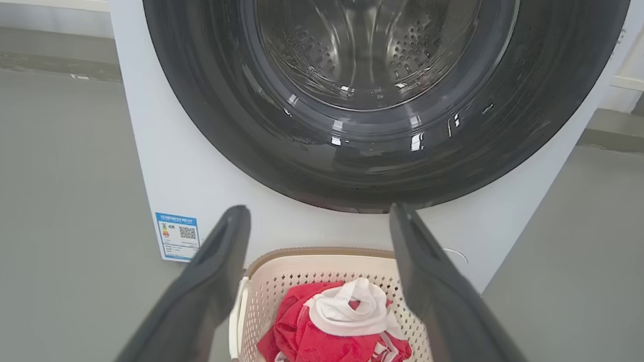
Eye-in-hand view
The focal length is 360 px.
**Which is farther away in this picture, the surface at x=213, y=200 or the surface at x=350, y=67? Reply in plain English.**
The surface at x=213, y=200 is further.

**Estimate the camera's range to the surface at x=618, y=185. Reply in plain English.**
104.6 cm.

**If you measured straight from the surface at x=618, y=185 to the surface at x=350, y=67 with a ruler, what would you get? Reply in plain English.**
That's roughly 106.2 cm.

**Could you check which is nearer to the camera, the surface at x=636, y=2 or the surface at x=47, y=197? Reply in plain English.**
The surface at x=636, y=2.

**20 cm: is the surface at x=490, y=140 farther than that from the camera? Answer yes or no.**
yes

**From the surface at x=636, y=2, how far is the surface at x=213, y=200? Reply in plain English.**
I get 58.1 cm.

